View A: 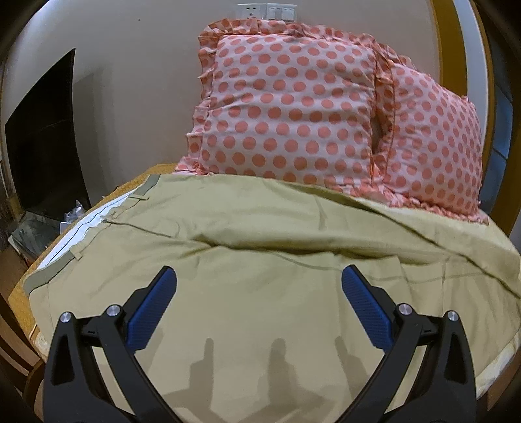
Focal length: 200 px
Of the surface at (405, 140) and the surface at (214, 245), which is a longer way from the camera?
the surface at (405, 140)

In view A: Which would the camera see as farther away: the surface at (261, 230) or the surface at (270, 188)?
the surface at (270, 188)

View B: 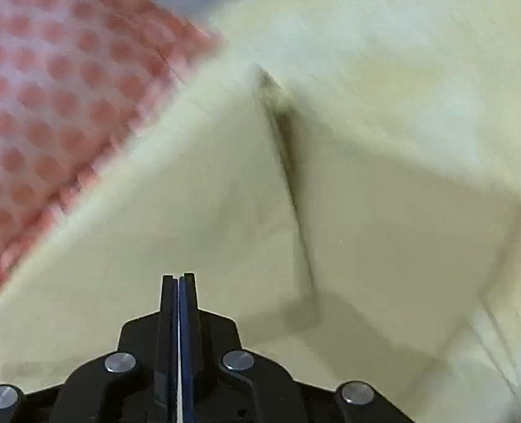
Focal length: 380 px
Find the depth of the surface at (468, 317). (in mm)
107 mm

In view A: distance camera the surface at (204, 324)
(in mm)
156 mm

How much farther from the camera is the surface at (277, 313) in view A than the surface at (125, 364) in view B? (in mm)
95 mm

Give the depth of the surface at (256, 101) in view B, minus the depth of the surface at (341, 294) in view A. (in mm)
62 mm

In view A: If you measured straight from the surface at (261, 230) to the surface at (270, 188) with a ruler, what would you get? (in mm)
154 mm

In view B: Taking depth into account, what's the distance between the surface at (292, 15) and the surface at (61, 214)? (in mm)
323 mm

